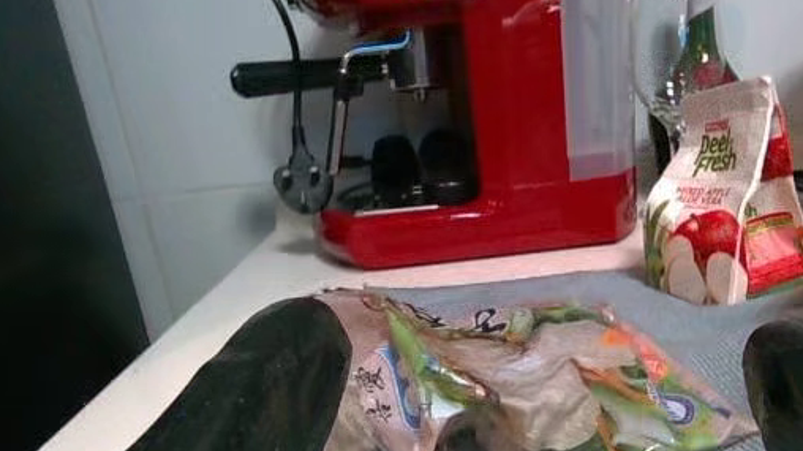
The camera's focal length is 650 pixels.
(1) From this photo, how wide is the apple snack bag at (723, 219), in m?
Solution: 0.079 m
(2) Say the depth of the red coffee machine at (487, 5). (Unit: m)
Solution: 0.445 m
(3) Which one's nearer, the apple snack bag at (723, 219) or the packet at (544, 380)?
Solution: the packet
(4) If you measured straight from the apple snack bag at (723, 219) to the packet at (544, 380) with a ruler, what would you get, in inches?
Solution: 6.9 in
